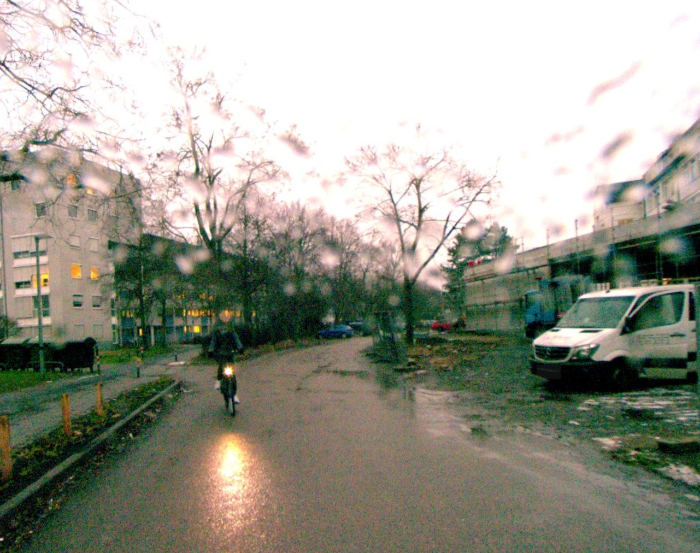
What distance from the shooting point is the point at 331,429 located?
26.4ft

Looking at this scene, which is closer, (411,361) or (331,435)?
(331,435)

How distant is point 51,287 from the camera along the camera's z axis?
4632 cm

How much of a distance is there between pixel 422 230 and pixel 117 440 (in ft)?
66.8

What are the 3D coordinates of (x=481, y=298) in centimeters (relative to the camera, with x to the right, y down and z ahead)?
(1025, 195, 4182)

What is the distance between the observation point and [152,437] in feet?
23.9

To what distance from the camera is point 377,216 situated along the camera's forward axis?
2796 centimetres

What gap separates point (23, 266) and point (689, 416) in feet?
178

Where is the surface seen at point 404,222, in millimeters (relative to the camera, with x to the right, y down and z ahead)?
(2576, -2641, 26633)

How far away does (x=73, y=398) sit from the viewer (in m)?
10.7

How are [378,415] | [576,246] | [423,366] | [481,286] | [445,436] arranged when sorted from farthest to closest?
[481,286] → [576,246] → [423,366] → [378,415] → [445,436]

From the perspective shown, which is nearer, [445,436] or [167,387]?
[445,436]

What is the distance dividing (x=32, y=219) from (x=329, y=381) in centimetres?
4603

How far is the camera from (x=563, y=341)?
11.9 metres

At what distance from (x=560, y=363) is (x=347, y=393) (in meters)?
4.82

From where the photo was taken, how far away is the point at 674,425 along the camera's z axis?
834cm

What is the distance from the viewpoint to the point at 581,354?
1129 centimetres

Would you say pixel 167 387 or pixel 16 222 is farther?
pixel 16 222

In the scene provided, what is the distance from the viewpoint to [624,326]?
37.4 feet

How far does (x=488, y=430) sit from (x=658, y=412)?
3.59 meters

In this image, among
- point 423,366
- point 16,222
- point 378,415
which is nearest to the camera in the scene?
point 378,415

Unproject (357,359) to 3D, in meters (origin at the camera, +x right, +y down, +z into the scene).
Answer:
(0.22, 3.72, 22.03)

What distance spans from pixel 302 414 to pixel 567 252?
2614 cm
